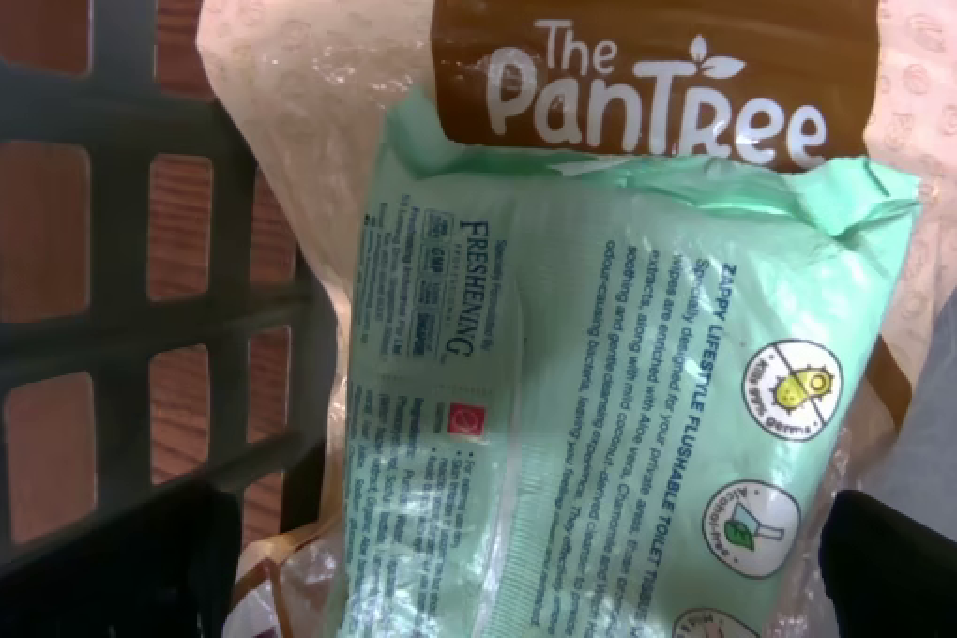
wrist-cam TCP alignment to the packet at (620, 308) (m; use signs: + is right and down) = [0.014, -0.035]
